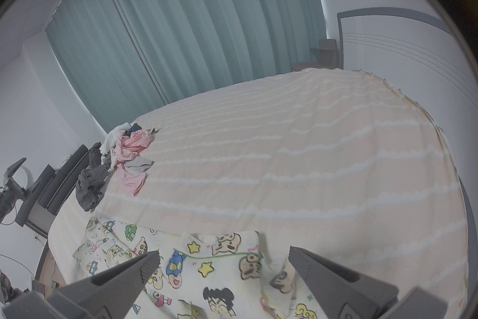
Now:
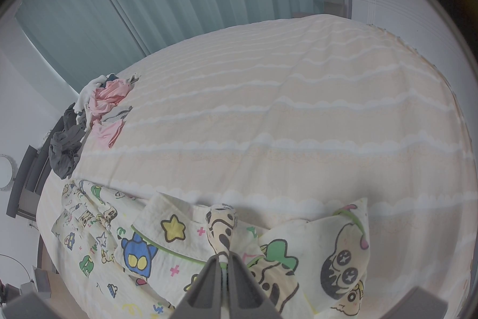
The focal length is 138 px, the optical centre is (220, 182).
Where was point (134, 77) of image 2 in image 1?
[155, 129]
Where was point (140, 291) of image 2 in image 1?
[158, 310]
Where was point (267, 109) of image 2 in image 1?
[257, 183]
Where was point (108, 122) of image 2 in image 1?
[132, 170]
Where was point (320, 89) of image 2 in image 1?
[300, 162]
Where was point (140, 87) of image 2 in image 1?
[160, 142]
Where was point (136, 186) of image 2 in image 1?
[158, 234]
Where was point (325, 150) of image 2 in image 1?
[295, 218]
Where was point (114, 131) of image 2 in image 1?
[139, 182]
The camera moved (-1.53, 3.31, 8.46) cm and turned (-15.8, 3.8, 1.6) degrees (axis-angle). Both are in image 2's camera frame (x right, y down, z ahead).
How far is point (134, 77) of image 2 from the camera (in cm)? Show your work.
Match in image 1: (155, 129)
Lens distortion: too large to triangulate
Depth by eye ≈ 50.5 cm
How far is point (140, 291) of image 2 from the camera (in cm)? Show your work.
Match in image 1: (158, 310)
Lens distortion: too large to triangulate
Depth by eye ≈ 11.4 cm
